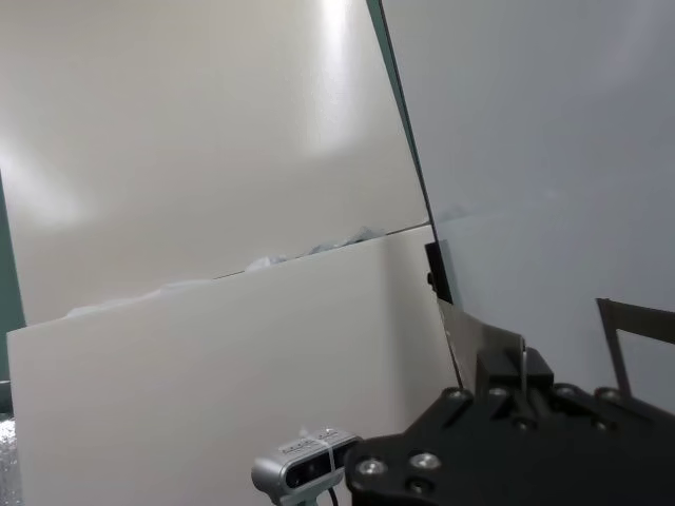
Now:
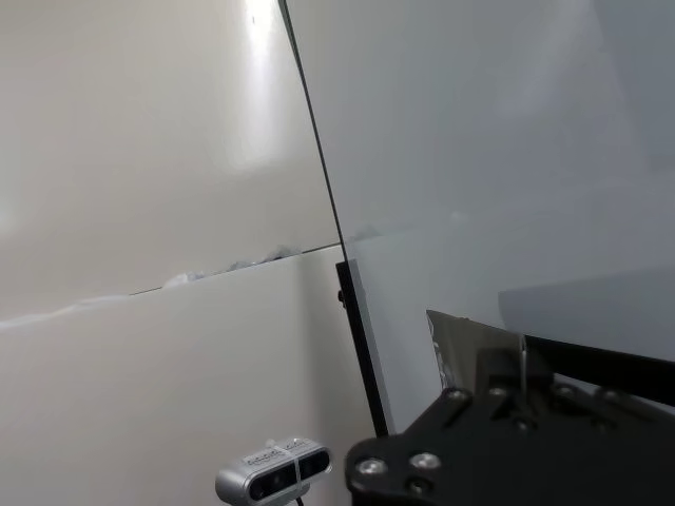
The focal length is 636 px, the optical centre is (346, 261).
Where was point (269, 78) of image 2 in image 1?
[348, 55]
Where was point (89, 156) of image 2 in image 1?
[171, 142]
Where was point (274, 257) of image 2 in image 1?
[357, 239]
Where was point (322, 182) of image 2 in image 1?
[404, 161]
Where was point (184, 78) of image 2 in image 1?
[262, 59]
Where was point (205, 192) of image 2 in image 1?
[285, 175]
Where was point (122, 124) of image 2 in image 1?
[203, 109]
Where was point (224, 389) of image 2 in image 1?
[308, 374]
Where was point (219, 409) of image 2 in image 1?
[304, 395]
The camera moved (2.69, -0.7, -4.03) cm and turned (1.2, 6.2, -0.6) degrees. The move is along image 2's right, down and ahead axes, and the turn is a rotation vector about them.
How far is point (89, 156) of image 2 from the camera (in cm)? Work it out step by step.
Match in image 1: (171, 142)
Lens distortion: small
With the camera's turn undone = (171, 142) rotated by (-1.2, -6.2, 0.6) degrees = (96, 149)
Parallax in x = 96 − 89 = 7 px, too small to triangulate
Estimated depth ≈ 125.9 cm
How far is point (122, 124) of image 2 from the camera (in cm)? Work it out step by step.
Match in image 1: (203, 109)
Lens distortion: small
With the camera's turn undone = (203, 109) rotated by (-1.2, -6.2, 0.6) degrees = (131, 117)
Parallax in x = 131 − 122 = 9 px, too small to triangulate
Estimated depth ≈ 126.9 cm
